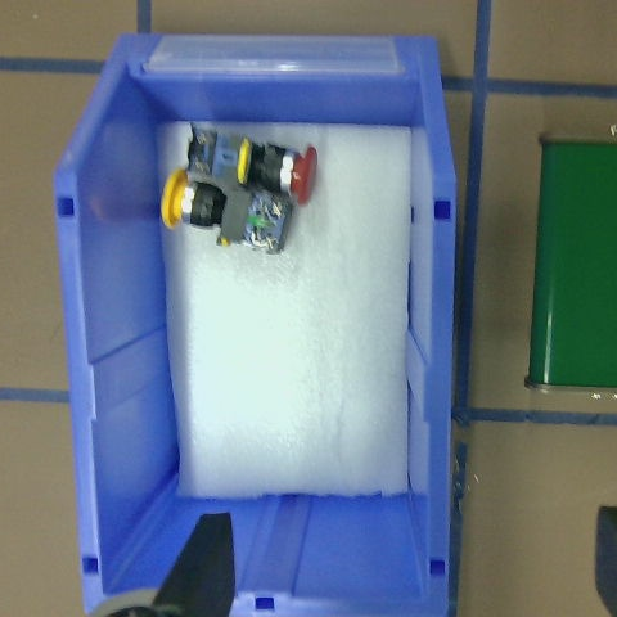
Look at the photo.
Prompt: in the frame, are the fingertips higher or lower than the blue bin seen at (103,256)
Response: In the frame, the fingertips appear lower than the blue bin seen at (103,256).

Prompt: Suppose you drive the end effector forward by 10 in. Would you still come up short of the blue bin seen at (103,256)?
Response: no

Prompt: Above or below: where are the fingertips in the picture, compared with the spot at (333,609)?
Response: The fingertips appear above the spot at (333,609) in the picture.

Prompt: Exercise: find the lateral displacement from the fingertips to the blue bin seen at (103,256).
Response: That's 15.5 cm left.

